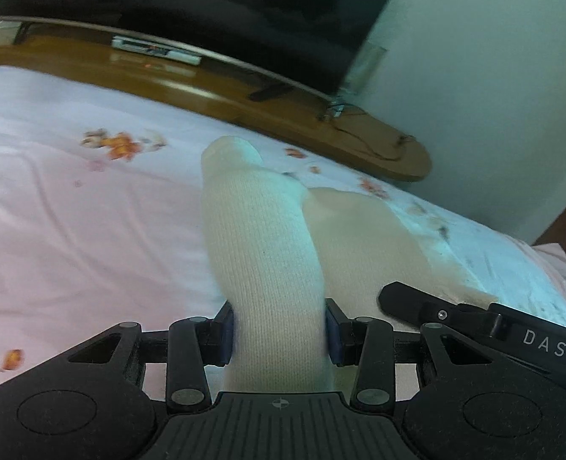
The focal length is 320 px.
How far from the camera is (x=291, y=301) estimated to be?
12.8 cm

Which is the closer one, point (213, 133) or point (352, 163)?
point (213, 133)

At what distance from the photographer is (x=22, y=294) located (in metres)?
0.170

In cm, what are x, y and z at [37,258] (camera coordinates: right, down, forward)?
(-19.4, 2.2, 19.5)

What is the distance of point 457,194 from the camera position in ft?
4.625

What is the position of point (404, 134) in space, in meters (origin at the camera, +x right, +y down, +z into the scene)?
(0.492, -0.385, 1.175)

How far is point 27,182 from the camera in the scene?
230 millimetres

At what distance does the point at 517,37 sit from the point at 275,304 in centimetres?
148.8

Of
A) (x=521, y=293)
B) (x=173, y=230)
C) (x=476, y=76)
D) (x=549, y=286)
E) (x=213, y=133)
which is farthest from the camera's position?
(x=476, y=76)

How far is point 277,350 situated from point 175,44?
0.883m

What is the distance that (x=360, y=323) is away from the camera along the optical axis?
0.105 metres

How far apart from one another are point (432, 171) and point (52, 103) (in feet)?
4.637

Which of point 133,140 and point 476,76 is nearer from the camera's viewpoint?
point 133,140

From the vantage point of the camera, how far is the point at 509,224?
1.561 meters

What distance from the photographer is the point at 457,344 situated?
0.273ft

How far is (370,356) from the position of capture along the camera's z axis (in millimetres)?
80

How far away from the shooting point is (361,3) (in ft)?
2.178

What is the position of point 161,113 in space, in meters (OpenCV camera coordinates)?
(-0.173, -0.166, 0.407)

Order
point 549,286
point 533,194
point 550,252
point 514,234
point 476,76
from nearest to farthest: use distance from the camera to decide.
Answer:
point 549,286 → point 550,252 → point 476,76 → point 533,194 → point 514,234

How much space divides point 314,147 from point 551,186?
163.5 cm

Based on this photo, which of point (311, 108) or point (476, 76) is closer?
point (311, 108)

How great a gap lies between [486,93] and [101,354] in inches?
58.37

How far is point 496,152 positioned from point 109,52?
163.1cm
